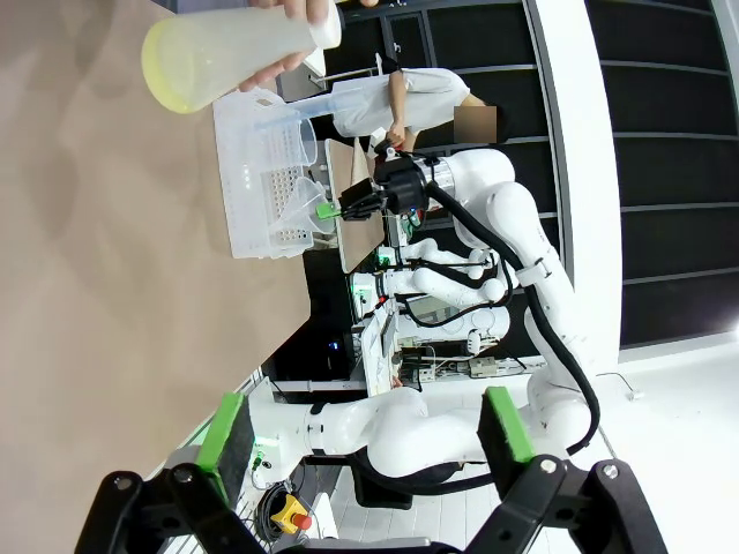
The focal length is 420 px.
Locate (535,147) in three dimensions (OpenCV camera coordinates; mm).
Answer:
(1990, -1634, 4543)

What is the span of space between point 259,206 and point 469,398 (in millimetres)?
4185

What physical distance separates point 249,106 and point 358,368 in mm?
1879

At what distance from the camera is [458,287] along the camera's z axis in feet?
6.347

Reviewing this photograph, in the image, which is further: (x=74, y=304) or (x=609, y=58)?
(x=609, y=58)

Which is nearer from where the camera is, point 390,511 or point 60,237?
point 60,237

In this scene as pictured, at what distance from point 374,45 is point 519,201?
5.020 m

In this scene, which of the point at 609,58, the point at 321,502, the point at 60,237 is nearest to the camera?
the point at 60,237

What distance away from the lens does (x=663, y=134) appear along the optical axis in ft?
12.667

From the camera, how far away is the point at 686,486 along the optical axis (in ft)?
7.686

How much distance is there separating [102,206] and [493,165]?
590 millimetres

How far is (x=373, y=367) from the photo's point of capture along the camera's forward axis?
2.040m

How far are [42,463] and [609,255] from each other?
16.863ft

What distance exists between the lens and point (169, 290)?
0.483m

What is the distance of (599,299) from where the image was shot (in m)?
4.470

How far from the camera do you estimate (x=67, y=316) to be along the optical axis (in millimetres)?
320

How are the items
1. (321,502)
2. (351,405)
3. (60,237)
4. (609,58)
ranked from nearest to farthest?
(60,237)
(351,405)
(321,502)
(609,58)

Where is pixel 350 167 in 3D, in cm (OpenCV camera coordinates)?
(-9.0, -58.6, 205.4)

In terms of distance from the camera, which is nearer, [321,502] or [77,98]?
[77,98]

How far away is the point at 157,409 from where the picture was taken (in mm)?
431

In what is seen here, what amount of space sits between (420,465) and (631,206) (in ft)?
15.519

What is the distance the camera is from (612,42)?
3723 millimetres

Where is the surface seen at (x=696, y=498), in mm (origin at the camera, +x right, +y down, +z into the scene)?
(2538, 1654, 2184)
